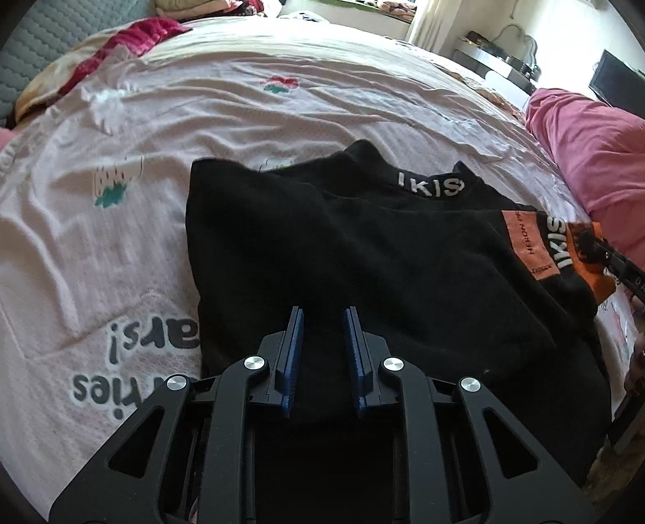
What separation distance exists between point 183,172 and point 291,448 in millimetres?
198

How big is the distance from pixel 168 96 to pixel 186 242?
10.26 inches

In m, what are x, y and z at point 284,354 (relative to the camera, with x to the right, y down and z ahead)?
(-0.013, 0.033, 0.087)

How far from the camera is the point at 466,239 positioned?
0.591 feet

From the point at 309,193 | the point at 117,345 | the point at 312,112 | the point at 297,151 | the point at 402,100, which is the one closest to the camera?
the point at 117,345

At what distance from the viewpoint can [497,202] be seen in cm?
24.1

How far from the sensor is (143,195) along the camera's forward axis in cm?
15.7

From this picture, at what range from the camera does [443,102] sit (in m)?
0.408

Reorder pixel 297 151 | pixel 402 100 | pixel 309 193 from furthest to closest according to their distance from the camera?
1. pixel 402 100
2. pixel 297 151
3. pixel 309 193

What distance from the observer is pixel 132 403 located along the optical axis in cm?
8.6

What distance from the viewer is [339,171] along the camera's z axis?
19.6cm

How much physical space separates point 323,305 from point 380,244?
5.8 centimetres

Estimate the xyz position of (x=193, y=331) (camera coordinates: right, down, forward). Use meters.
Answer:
(-0.067, 0.037, 0.117)

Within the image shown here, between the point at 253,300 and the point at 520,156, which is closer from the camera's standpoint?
the point at 253,300

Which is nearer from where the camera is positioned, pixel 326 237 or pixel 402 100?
pixel 326 237

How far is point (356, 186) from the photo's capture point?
19.7cm

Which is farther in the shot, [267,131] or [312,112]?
[312,112]

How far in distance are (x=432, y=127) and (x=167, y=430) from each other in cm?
42.3

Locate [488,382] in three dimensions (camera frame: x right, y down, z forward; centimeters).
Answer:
(9.3, 6.8, 10.9)

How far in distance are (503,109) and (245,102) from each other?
0.965 meters

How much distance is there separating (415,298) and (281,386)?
9.6cm

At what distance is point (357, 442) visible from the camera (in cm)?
10.2

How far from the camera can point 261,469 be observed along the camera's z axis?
0.083m
